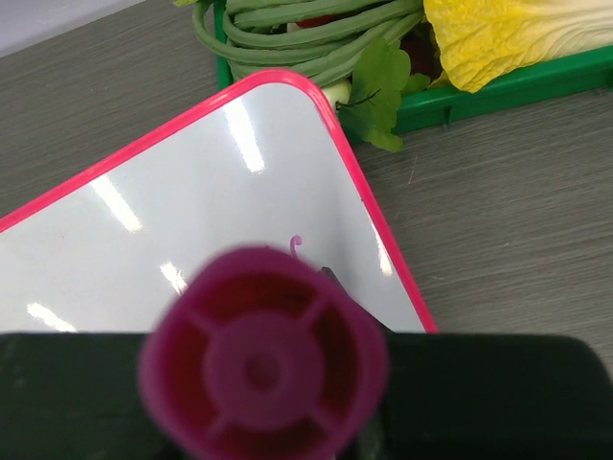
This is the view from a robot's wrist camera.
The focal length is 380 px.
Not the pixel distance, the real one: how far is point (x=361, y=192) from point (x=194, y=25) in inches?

Close to 9.2 inches.

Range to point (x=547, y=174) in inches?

I'd say 11.8 inches.

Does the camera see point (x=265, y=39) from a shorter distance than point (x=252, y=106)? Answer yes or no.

No.

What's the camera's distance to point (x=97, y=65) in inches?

Close to 18.0 inches.

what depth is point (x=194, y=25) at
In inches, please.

About 12.0 inches from the camera.

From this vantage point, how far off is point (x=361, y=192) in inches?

6.8 inches from the camera.

